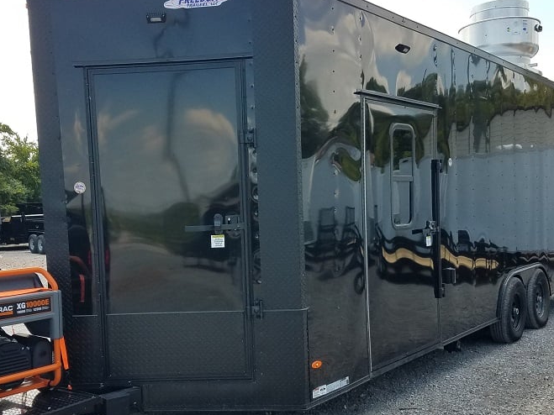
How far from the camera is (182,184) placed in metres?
3.91

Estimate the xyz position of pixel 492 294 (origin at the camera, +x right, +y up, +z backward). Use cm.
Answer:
(222, -91, -662)

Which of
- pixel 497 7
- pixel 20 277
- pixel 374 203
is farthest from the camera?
pixel 497 7

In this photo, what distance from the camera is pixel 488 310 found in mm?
6560

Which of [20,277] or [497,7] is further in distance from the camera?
[497,7]

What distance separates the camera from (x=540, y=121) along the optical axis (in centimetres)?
774

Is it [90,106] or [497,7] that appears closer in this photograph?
[90,106]

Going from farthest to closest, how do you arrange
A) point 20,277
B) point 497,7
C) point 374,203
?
point 497,7 → point 374,203 → point 20,277

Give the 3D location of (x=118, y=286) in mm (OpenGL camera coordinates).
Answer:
(-1018, -506, -3919)

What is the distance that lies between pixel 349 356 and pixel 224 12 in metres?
2.48

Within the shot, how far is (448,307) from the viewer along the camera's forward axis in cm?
574

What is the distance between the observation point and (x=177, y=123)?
12.8 ft

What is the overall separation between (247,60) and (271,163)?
667 mm

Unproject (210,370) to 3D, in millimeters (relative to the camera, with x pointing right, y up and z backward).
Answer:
(-429, -1058, -3957)

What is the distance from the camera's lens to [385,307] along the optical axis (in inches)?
190

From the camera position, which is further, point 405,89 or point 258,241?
point 405,89

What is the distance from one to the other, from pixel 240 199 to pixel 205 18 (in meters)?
1.15

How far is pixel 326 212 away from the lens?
424 cm

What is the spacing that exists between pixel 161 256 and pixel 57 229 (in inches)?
27.5

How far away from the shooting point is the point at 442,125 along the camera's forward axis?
572cm

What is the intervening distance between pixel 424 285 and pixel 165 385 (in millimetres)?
2469

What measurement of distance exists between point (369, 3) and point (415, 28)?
2.33 feet

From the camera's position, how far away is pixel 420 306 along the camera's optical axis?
5.29 m
